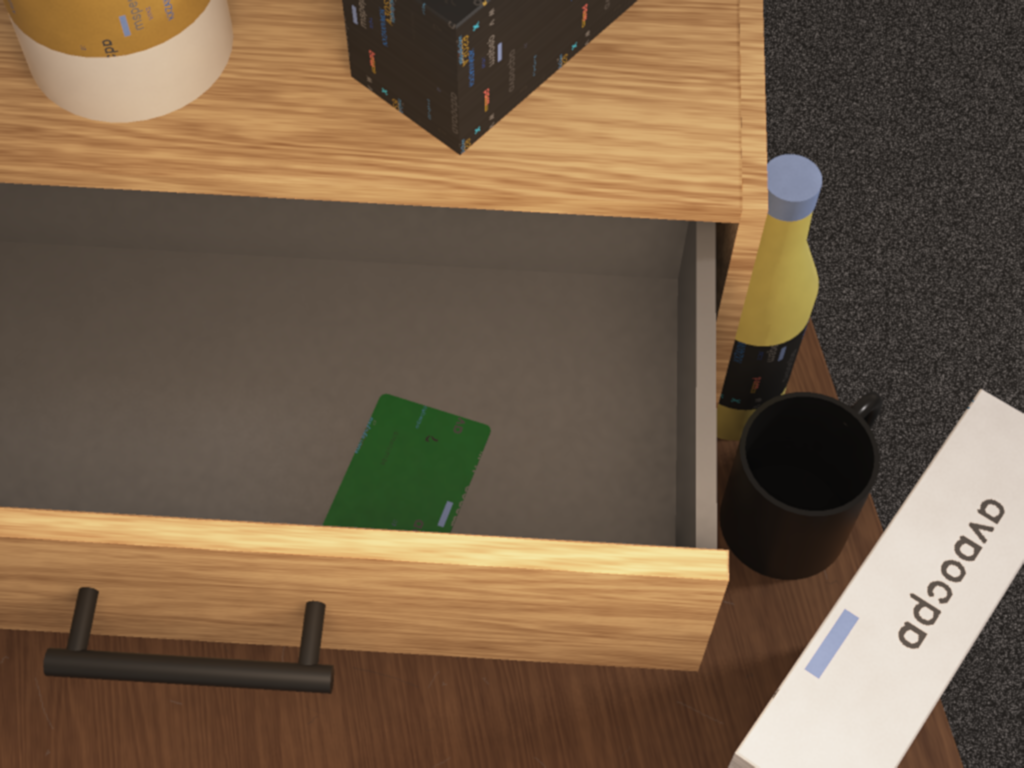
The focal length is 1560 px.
Looking at the surface at x=467, y=582 and the card at x=409, y=469, the one further back is the card at x=409, y=469.
Comparing the surface at x=1020, y=580 and the mug at x=801, y=473, the smaller distance from the camera belongs to the mug at x=801, y=473.
The distance of the mug at x=801, y=473 from the card at x=409, y=469 is about 13.8 inches.
In this image, the depth of the surface at x=661, y=341 is roughly 28.8 inches.
The depth of the surface at x=409, y=279 is 29.4 inches.
The estimated depth of the surface at x=9, y=202 from the camera is 28.6 inches.
The surface at x=880, y=489 appears at a camera distance of 66.8 inches.
The range from the camera to the surface at x=336, y=282 is 29.3 inches.
